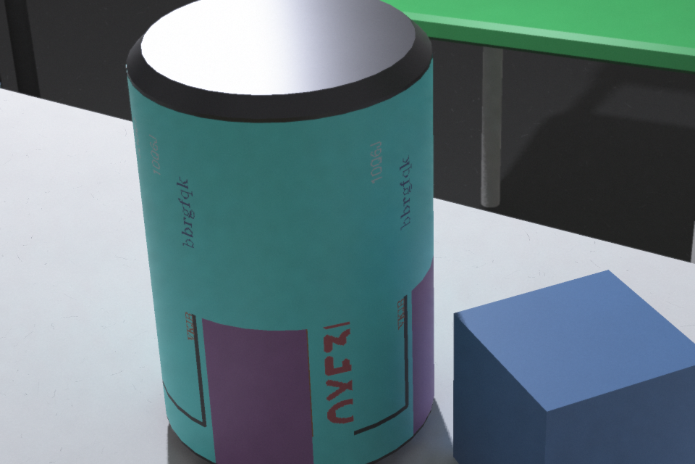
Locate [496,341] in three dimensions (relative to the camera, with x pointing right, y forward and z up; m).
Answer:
(0.036, 0.362, -0.026)

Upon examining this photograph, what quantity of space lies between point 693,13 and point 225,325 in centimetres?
141.3

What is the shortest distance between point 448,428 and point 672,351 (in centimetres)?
7.5

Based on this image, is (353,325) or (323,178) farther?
(353,325)

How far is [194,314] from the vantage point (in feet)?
1.21

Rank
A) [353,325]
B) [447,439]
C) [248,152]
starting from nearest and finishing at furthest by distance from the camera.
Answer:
[248,152] → [353,325] → [447,439]

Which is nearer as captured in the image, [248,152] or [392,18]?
[248,152]

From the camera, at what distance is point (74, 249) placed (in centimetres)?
49.6

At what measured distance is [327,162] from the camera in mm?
340

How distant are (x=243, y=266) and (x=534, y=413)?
7.6 centimetres

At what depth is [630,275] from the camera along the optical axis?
471 mm

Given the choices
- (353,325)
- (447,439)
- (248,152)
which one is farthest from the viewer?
(447,439)

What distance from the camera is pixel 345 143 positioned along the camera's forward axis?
339 mm

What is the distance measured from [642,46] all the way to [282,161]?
4.392ft

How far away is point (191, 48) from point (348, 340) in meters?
0.08

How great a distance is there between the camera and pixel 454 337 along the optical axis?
0.38 meters

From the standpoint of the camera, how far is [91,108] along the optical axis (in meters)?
2.60

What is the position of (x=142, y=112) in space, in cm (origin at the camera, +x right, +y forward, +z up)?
(-4.8, 35.2, 2.8)

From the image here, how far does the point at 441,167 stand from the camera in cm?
237.2

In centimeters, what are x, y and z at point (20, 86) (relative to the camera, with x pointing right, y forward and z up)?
(-43.6, 200.9, 19.4)

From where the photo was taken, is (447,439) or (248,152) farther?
(447,439)

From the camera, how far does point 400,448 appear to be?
400 mm

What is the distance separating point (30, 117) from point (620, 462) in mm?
312
